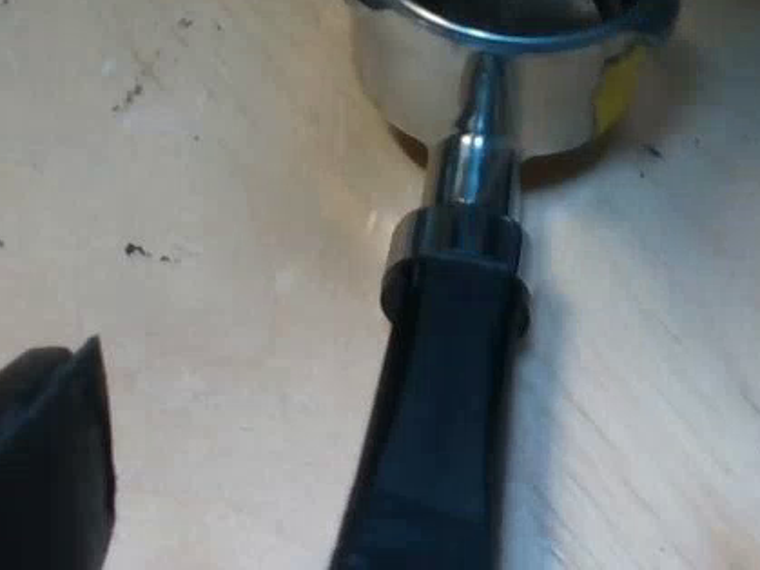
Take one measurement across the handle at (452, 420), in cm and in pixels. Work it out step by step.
Physical size ~ 2.0 cm
Endpoints: (373, 410), (504, 427)
Apparent size = sqrt((504 - 373)**2 + (427 - 410)**2) = 132 px
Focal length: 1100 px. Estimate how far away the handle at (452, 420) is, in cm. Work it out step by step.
Distance from the camera = focal length * physical size / apparent size = 1100 * 2.0 / 132 = 16.7 cm
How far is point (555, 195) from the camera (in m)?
0.22
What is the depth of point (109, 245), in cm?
21.2
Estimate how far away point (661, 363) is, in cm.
20.0
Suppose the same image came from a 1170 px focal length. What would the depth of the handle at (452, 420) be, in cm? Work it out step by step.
Distance from the camera = focal length * physical size / apparent size = 1170 * 2.0 / 132 = 17.7 cm
